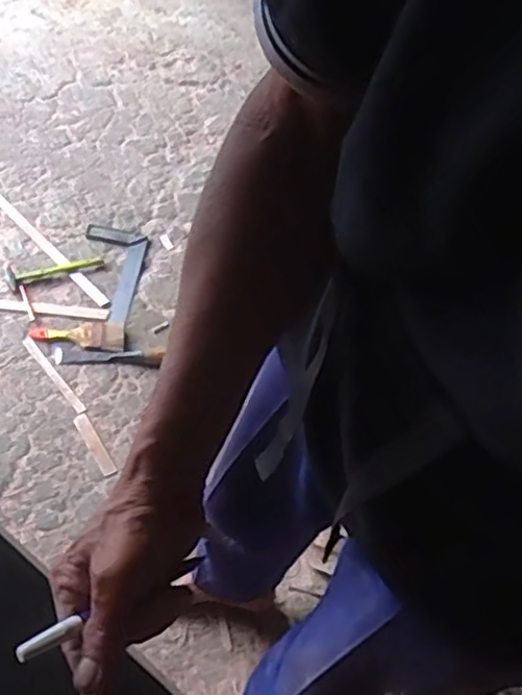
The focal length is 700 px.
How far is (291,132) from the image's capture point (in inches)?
15.44

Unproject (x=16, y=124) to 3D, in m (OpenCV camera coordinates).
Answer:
(-0.716, -0.649, 1.929)

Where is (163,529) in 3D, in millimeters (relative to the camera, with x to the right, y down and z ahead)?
(-60, 107, 405)

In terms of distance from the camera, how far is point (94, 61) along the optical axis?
2188 millimetres

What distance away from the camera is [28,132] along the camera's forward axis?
6.274 feet

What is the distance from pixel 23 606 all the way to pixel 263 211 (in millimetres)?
340

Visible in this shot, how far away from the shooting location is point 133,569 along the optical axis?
15.19 inches

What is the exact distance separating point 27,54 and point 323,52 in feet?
7.066

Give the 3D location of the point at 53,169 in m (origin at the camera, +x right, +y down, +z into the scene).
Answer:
(-0.574, -0.489, 1.835)

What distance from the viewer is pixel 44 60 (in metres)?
2.134

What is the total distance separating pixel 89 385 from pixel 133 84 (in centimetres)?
113.5

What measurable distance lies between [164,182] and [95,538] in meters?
1.594

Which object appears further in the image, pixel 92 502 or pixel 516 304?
pixel 92 502

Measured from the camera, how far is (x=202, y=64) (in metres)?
2.268

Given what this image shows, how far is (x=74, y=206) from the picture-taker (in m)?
1.753

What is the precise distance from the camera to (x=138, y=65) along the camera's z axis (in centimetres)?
220.7

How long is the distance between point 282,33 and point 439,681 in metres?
0.482

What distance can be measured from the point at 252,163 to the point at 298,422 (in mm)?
210

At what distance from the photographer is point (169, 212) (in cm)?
180.7
